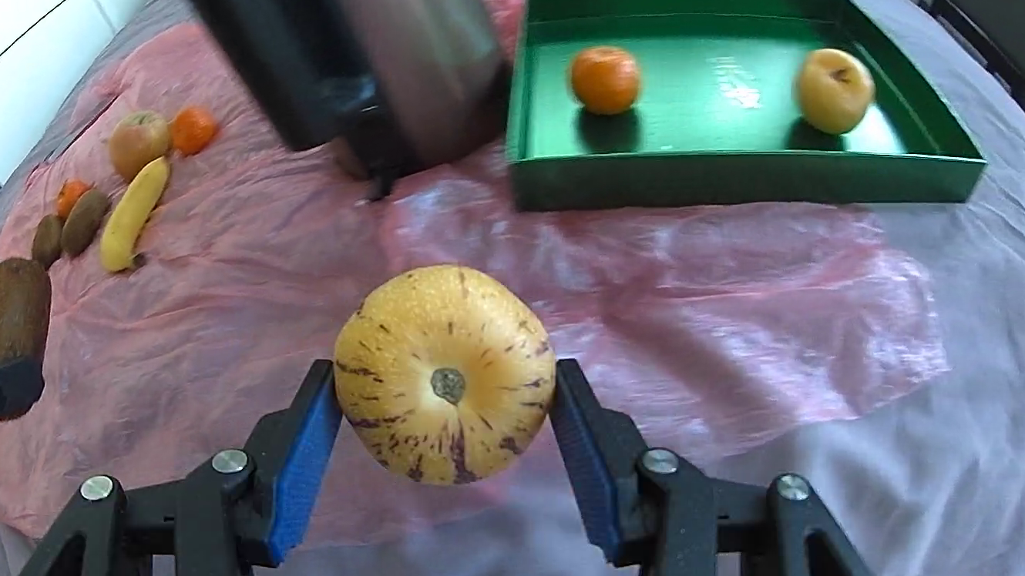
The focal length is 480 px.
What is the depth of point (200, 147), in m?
0.38
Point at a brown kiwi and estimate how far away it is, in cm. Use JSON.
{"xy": [82, 226], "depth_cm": 35.5}
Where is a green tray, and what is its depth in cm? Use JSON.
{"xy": [717, 128], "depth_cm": 23.6}
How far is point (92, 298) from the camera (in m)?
0.29
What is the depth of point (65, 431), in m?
0.21
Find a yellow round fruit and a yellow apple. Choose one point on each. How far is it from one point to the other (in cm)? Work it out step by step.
Yellow round fruit: pixel (442, 364), depth: about 9.6 cm
Yellow apple: pixel (832, 86), depth: about 18.6 cm
Offset in the image plane: about 24.4 cm
Depth offset = 18.6 - 9.6 = 9.0 cm
Distance = sqrt(offset in the image plane^2 + depth offset^2) = sqrt(24.4^2 + 9.0^2) = 26.0 cm
